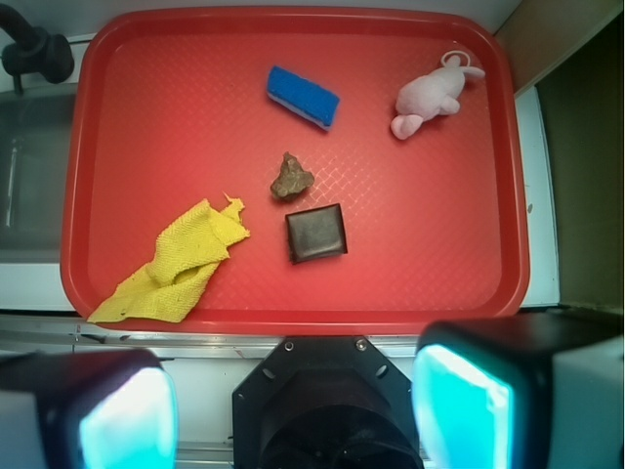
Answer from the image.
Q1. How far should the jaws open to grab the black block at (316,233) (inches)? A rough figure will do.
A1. Maybe 2 in.

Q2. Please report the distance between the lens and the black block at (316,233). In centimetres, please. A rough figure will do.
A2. Its depth is about 28 cm.

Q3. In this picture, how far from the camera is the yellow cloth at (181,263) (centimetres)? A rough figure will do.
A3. I'd say 27 cm.

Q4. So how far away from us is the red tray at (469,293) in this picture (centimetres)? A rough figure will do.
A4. It's roughly 29 cm from the lens.

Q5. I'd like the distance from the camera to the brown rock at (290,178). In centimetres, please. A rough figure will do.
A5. Depth: 28 cm.

